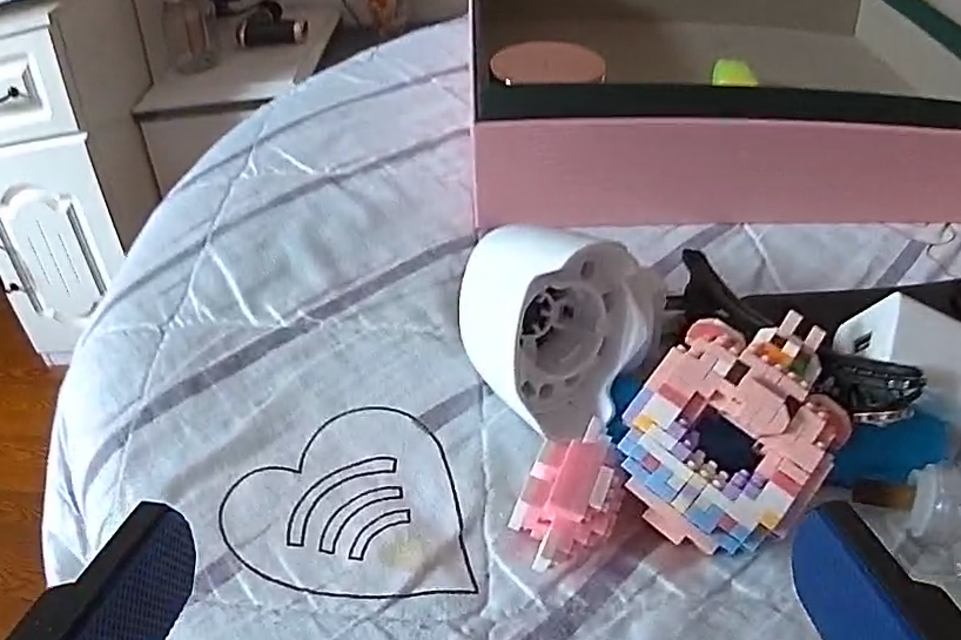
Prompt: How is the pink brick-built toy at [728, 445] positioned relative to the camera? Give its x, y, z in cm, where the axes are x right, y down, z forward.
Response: (5.8, 3.5, 16.6)

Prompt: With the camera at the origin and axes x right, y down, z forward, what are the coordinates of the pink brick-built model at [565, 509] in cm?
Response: (1.8, 4.8, 16.2)

